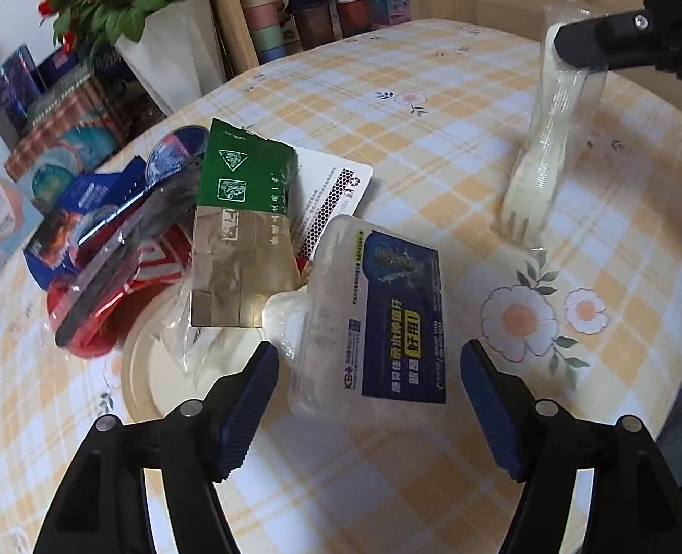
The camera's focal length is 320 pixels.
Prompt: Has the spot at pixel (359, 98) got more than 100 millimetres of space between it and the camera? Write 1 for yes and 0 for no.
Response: 1

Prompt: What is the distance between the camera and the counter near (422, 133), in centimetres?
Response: Approximately 22.8 centimetres

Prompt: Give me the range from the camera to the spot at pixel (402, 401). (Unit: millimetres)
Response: Approximately 100 millimetres

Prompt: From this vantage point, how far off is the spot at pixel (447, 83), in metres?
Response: Approximately 0.277 metres

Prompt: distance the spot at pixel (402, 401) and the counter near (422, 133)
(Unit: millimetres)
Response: Approximately 205 millimetres

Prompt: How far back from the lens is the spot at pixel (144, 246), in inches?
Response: Approximately 5.3 inches

